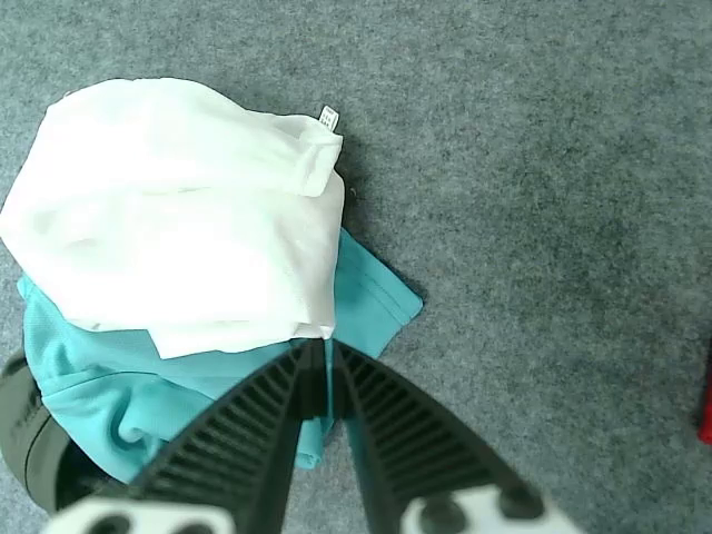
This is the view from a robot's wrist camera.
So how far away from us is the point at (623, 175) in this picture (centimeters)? Around 26.6 cm.
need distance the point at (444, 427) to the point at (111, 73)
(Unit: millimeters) Estimated: 273 mm.
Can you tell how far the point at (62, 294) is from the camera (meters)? Roughly 0.219 m.
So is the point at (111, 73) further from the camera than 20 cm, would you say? Yes
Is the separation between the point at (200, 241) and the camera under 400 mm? Yes
